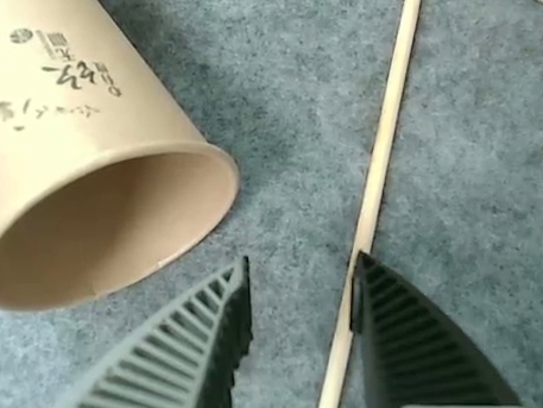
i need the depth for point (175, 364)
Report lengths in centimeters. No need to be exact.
Roughly 9 centimeters.
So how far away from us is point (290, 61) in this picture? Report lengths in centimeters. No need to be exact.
Roughly 16 centimeters.
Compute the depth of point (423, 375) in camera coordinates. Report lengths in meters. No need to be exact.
Roughly 0.09 meters.
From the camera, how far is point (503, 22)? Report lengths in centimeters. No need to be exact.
Roughly 16 centimeters.
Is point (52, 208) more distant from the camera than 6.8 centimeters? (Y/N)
Y.
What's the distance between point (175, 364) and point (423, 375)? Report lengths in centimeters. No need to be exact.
Roughly 4 centimeters.
